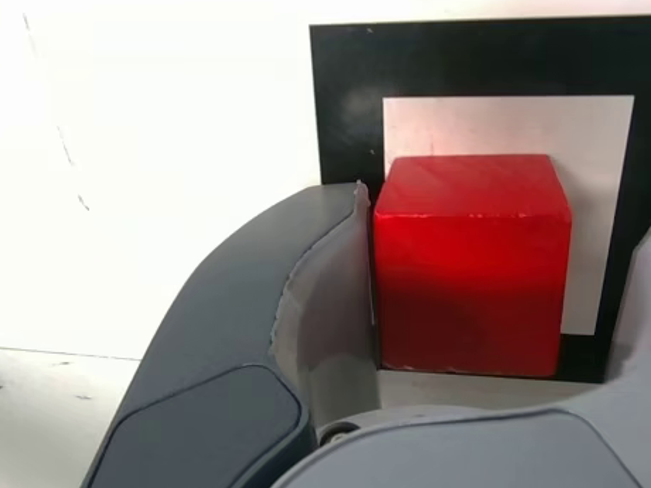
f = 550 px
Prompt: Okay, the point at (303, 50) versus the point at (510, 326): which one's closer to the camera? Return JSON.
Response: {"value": "point at (510, 326)"}

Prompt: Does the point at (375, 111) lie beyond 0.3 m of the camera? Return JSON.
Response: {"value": false}

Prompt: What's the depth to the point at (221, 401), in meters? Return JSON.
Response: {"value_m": 0.072}

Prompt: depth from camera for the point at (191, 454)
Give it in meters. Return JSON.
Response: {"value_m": 0.066}

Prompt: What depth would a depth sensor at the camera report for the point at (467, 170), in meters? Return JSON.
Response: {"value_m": 0.132}

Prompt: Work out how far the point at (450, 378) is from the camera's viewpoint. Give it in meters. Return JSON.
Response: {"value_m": 0.170}

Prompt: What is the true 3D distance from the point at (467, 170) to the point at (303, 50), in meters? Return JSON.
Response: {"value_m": 0.051}

